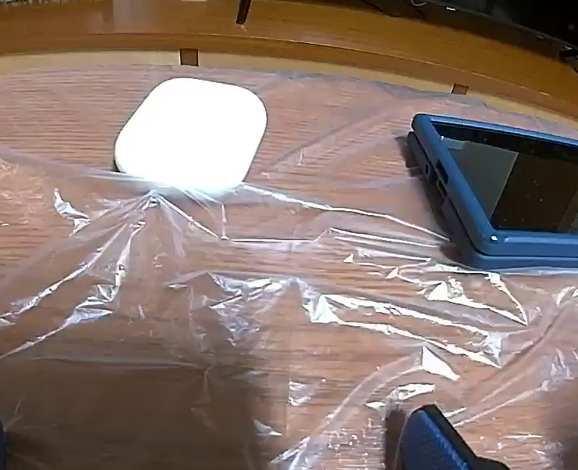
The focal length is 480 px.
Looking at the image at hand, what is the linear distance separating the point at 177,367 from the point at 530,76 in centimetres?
117.6

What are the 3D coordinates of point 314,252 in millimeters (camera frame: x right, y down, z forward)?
(8, 5, 145)

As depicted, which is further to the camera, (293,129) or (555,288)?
(293,129)

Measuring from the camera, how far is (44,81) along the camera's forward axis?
19.0 centimetres

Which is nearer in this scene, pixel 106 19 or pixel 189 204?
pixel 189 204

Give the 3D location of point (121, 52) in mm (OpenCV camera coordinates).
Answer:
(-326, -382, 893)

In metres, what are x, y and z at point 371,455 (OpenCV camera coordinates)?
(0.022, 0.053, 0.108)

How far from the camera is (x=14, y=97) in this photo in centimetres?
18.0

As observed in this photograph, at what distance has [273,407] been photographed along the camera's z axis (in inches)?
4.42

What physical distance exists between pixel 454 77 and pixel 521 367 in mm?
956

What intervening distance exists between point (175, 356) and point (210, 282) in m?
0.02

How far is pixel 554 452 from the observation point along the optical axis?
114 mm

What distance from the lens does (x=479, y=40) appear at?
1.08m

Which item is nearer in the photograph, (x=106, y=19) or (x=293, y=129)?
(x=293, y=129)

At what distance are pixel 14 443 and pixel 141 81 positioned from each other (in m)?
0.15

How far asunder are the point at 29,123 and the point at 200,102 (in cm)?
7.2

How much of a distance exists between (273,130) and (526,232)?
0.323ft

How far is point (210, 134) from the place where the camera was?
15.4cm

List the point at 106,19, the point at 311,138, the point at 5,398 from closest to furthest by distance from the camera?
1. the point at 5,398
2. the point at 311,138
3. the point at 106,19

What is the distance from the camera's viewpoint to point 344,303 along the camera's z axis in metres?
0.14

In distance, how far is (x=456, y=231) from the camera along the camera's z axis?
154 millimetres

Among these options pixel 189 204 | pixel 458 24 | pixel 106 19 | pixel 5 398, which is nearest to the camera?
pixel 5 398

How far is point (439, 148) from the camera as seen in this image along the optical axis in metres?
0.17
